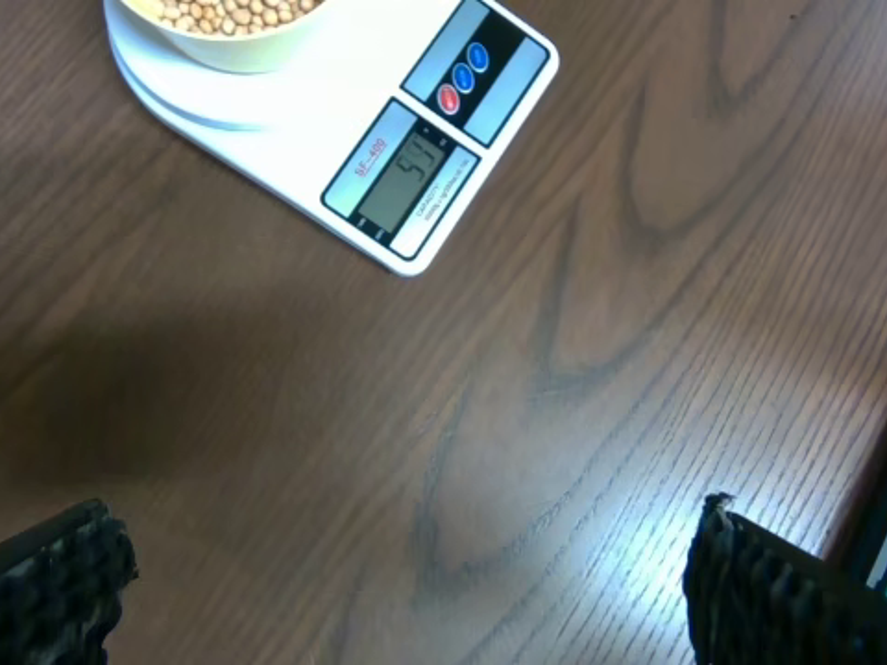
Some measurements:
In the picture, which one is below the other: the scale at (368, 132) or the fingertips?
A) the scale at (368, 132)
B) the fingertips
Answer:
B) the fingertips
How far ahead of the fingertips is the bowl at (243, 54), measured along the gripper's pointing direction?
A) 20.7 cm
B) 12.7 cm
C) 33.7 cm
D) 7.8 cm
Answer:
A) 20.7 cm
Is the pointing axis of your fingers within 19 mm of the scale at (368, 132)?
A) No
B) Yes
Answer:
A) No
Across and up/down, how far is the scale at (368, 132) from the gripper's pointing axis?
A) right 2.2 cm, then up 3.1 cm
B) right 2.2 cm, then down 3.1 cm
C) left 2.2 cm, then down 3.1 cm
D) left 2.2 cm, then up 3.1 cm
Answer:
D) left 2.2 cm, then up 3.1 cm
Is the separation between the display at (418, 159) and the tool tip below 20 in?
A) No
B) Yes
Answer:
B) Yes
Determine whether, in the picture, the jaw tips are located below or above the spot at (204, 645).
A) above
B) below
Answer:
A) above
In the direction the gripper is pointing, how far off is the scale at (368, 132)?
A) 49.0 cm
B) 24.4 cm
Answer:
B) 24.4 cm
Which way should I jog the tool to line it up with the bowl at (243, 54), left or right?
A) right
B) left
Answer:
B) left
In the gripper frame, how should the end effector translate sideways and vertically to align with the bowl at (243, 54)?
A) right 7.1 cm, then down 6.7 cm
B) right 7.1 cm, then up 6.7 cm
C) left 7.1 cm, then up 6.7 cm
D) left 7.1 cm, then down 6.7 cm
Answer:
C) left 7.1 cm, then up 6.7 cm
